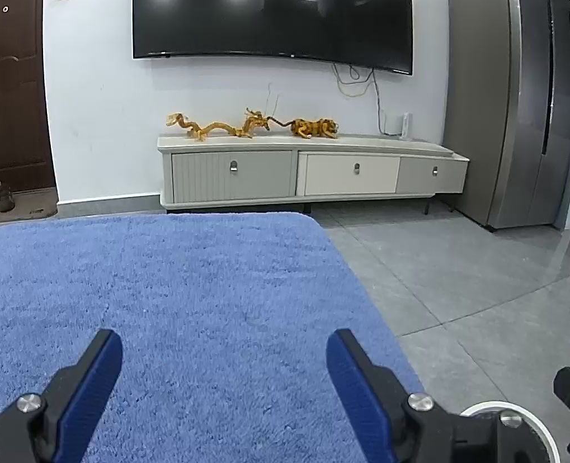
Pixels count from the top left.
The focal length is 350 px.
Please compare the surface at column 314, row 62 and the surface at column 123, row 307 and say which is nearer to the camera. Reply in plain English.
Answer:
Closer: the surface at column 123, row 307
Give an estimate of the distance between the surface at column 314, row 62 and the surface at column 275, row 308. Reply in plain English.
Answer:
The distance is about 1.70 m.
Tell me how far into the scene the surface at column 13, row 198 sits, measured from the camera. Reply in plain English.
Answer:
It's about 1.82 m away.
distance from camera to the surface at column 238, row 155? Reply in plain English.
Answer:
Looks like 1.51 m.
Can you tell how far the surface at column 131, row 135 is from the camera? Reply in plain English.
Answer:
Looks like 1.56 m.
